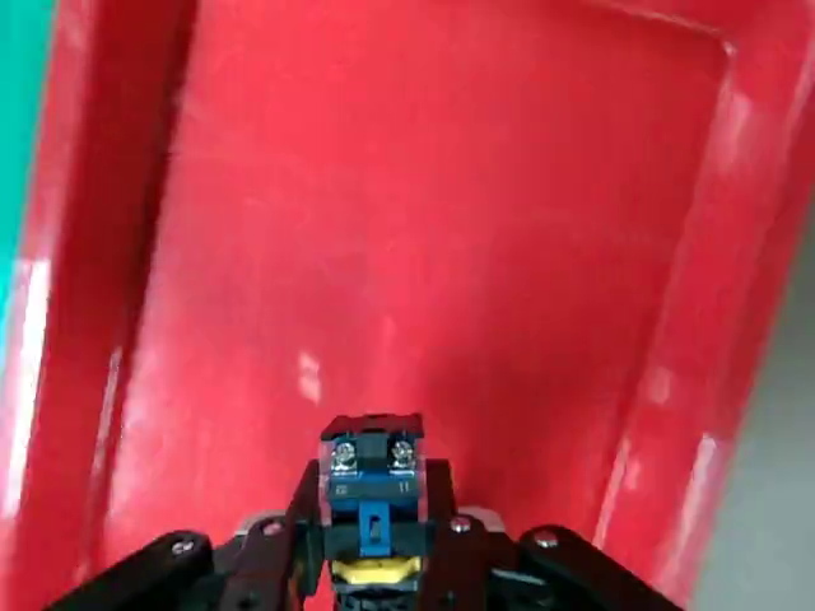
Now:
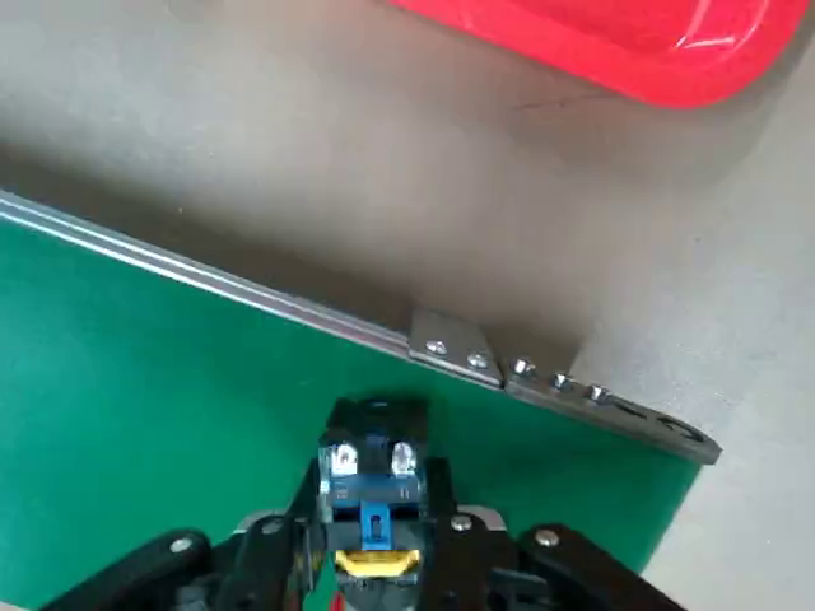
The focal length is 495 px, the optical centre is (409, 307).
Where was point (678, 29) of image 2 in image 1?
out of view
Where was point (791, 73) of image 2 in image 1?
out of view
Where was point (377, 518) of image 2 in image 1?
moved
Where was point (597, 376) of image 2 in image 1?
out of view
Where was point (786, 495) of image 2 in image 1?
out of view
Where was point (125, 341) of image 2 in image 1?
out of view
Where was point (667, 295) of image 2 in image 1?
out of view
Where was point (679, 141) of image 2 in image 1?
out of view
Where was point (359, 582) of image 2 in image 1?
moved
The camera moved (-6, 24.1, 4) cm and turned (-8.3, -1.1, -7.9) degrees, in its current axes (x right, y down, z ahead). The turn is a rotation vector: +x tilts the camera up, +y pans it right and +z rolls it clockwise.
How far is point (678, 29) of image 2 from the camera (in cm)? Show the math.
Match in image 1: out of view, so can't triangulate
Estimated depth ≈ 19.3 cm
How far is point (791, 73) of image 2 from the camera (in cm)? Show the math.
Match in image 1: out of view, so can't triangulate
Estimated depth ≈ 20.0 cm
